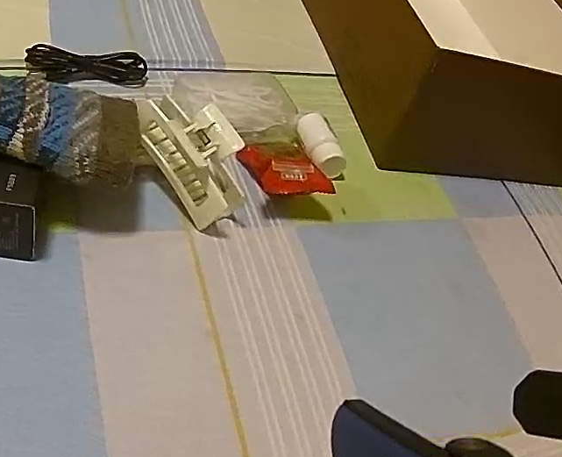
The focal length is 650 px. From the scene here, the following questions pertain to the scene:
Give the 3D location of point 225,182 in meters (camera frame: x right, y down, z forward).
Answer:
(-0.034, -0.028, 0.399)

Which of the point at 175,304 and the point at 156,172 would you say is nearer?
the point at 175,304

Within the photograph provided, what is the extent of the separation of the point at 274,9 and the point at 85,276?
1.254 ft

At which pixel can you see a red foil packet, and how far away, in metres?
(286, 173), 0.425 metres

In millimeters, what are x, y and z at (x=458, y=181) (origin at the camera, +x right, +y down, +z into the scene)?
(150, -39, 533)

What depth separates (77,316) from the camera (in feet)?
1.12

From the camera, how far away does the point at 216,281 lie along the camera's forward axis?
388 mm

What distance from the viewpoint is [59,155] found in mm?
337

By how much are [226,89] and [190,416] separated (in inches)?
9.92

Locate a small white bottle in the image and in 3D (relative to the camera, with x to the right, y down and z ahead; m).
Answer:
[321, 138], at (0.030, -0.065, 0.475)

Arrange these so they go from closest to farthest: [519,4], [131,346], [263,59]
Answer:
[131,346] → [263,59] → [519,4]

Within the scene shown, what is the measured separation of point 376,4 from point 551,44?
244mm

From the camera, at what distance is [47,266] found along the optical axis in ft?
1.17

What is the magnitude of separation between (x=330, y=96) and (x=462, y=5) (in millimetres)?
332

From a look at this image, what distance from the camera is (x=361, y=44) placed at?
53.3 centimetres

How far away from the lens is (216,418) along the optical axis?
32.7cm

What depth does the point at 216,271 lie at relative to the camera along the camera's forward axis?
393mm

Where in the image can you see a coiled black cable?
(88, 63)

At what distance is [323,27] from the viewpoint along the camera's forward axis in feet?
1.98

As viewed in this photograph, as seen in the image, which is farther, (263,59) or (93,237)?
(263,59)
